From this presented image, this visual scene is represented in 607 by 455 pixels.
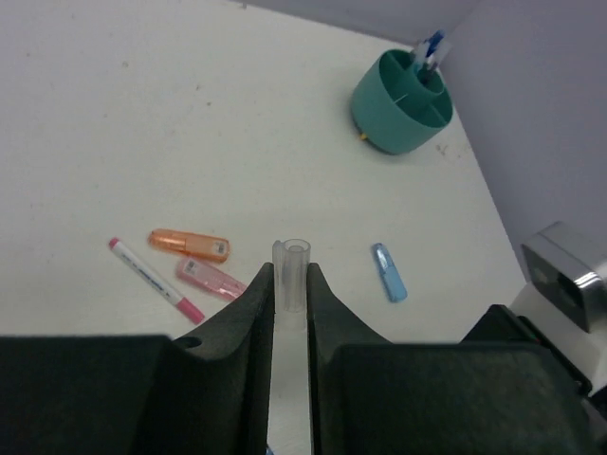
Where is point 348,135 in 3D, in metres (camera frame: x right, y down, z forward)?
(0.063, -0.154, 0.597)

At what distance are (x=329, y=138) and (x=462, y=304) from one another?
0.332m

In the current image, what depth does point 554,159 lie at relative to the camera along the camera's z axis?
2.196ft

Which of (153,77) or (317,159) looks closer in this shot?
(153,77)

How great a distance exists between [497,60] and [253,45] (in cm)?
50.9

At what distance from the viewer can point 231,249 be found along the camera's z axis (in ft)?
1.421

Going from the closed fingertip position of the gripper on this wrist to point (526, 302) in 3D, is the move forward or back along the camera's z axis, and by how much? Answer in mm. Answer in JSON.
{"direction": "forward", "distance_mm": 65}

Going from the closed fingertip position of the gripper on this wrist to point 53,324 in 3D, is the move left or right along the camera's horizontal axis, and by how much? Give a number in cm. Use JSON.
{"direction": "left", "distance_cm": 22.1}

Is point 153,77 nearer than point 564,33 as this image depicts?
Yes

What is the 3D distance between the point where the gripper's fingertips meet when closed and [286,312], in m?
0.009

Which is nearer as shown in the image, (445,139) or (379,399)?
(379,399)

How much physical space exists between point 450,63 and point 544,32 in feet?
0.670

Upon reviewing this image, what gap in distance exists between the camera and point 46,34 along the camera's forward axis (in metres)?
0.424

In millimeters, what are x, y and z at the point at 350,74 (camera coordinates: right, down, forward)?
(73, -278, 657)

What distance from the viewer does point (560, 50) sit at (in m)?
0.655

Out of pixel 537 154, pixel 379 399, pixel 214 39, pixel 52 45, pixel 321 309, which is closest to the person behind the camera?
pixel 379 399

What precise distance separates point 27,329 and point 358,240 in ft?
1.264

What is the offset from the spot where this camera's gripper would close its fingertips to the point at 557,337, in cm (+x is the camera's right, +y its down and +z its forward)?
(14.0, 3.3, 4.6)

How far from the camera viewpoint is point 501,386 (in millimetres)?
32

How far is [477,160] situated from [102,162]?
71.5 cm

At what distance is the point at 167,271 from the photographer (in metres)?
0.390

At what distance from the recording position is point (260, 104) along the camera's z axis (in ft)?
1.755

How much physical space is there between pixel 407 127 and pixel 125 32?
15.83 inches

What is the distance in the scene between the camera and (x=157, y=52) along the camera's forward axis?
19.14 inches

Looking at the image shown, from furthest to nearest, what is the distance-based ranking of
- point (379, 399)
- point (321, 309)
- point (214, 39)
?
point (214, 39), point (321, 309), point (379, 399)

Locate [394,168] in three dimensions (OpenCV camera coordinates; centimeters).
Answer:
(14.2, -10.4, 61.8)

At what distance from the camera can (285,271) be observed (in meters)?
0.144
